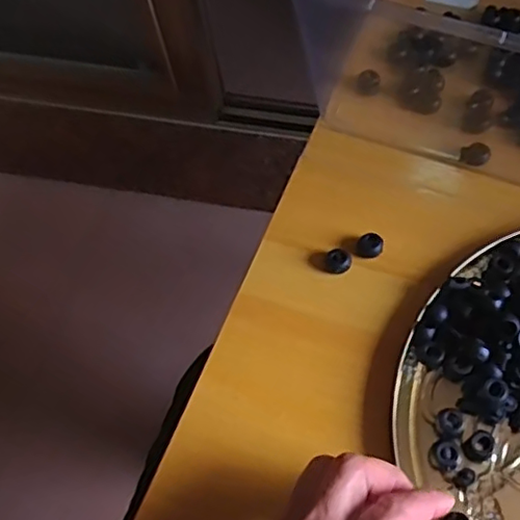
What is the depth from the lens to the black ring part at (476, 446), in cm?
36.8
